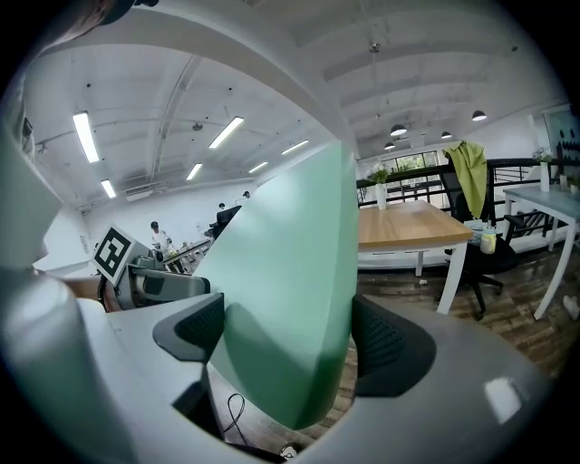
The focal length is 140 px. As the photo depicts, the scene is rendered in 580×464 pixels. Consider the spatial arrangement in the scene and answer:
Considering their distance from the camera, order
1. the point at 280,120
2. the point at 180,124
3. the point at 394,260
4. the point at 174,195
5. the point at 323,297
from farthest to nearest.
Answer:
the point at 174,195, the point at 280,120, the point at 180,124, the point at 394,260, the point at 323,297

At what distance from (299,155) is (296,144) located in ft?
2.555

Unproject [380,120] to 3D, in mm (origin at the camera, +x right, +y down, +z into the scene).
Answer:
(3404, -4046, 3658)

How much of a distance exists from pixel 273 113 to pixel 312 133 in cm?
182.7

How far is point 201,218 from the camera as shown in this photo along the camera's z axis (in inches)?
193.84

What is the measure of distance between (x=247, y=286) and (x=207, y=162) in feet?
19.881

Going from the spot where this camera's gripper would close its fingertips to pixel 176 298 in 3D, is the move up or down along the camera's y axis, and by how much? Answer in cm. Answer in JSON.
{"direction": "down", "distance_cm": 2.0}

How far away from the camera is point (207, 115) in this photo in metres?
2.417

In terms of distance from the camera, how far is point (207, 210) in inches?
201.85

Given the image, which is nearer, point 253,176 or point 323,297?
point 323,297

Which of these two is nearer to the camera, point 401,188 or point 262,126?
point 262,126

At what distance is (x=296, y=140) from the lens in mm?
4799

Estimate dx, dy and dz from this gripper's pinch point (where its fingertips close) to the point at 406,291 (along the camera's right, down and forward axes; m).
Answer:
(1.101, 0.522, 0.855)

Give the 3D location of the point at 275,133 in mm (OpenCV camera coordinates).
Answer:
(-478, -3503, 4385)

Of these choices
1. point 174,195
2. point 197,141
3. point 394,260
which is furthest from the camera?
point 174,195

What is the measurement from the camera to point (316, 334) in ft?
0.227

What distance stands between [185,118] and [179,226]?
3.653 metres

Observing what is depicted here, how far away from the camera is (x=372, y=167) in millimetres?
887

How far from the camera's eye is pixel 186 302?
0.246 feet

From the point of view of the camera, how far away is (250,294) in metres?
0.107

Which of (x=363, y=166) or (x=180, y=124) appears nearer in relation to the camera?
(x=180, y=124)

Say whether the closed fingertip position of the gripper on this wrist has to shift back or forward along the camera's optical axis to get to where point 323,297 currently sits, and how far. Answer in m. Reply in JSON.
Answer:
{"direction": "back", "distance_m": 0.026}

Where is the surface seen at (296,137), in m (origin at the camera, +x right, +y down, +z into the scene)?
(0.336, -3.578, 4.708)

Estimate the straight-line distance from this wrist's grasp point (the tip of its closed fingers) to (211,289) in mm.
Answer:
86

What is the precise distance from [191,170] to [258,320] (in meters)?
4.929

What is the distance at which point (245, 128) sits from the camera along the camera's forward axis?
11.532 ft

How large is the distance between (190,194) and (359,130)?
727.2 cm
